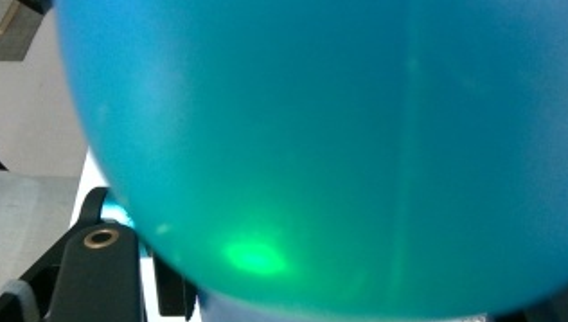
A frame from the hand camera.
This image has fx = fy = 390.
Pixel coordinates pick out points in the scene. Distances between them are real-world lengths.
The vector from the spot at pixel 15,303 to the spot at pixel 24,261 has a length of 34.3cm.
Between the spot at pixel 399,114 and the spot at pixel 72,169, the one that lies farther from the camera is the spot at pixel 72,169.
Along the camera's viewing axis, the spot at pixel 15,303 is 6.8cm out.
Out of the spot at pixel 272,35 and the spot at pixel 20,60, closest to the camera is the spot at pixel 272,35.
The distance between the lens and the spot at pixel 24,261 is 34.5cm.
